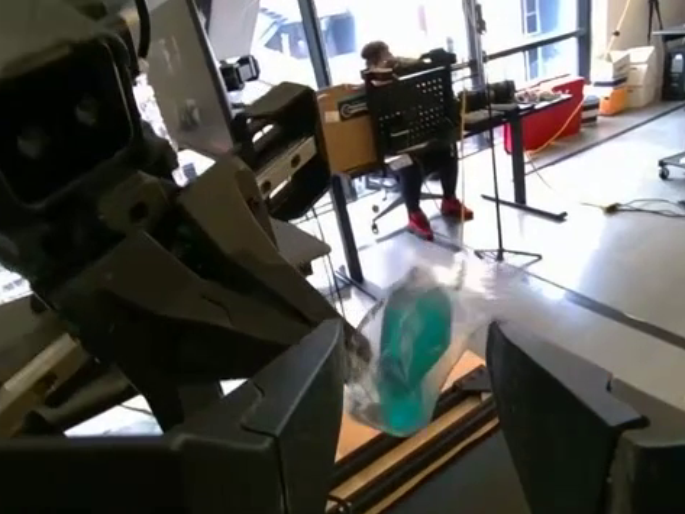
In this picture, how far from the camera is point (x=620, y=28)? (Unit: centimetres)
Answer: 467.9 centimetres.
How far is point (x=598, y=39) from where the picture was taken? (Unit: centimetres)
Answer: 480.3 centimetres.
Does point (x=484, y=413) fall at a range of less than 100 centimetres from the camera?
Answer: Yes.
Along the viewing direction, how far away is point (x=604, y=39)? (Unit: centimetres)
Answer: 477.8 centimetres.
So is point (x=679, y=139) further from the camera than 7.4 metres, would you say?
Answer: No.
